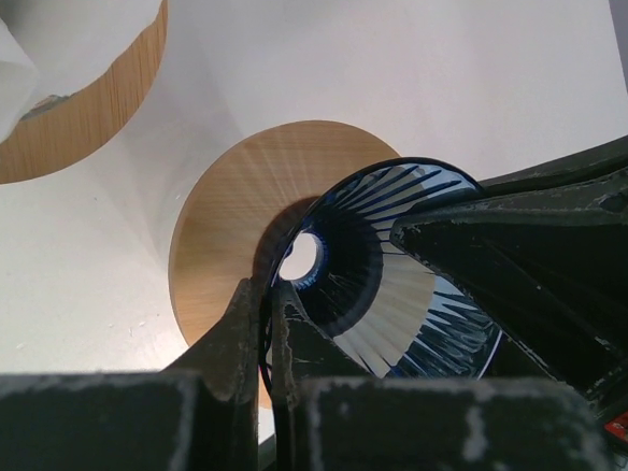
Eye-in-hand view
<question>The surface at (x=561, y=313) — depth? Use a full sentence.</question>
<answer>The surface at (x=561, y=313) appears at a camera distance of 0.142 metres.</answer>
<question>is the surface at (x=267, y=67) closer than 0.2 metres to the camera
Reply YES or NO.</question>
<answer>NO.</answer>
